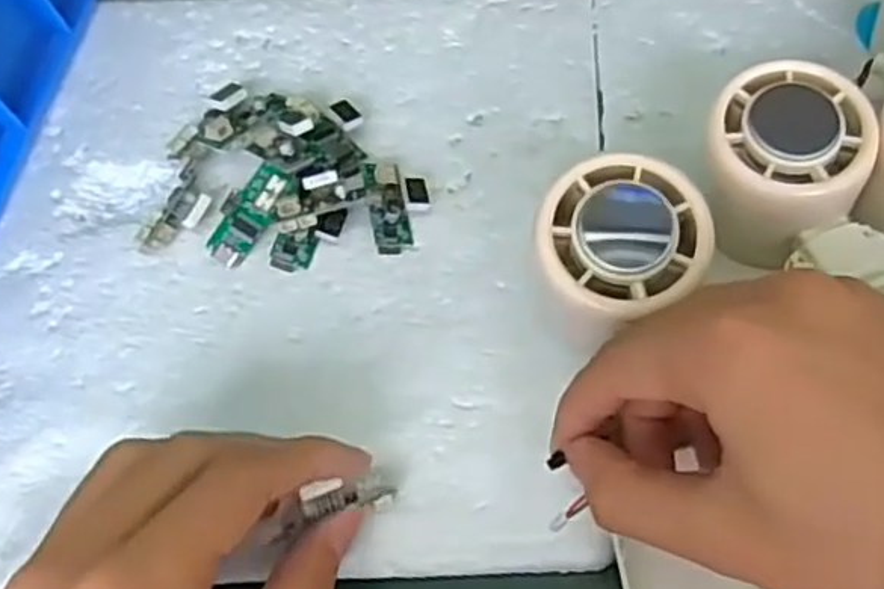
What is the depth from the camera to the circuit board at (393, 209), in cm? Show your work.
Opposite edges: (379, 163), (396, 255)
Actual span parallel to the image plane ≈ 3.5 cm
Span in pixels = √((396 - 379)² + (255 - 163)²) = 94 px
Focal length ≈ 930 px
Distance = focal length · actual span / span in pixels = 930 · 3.5 / 94 = 34.6 cm
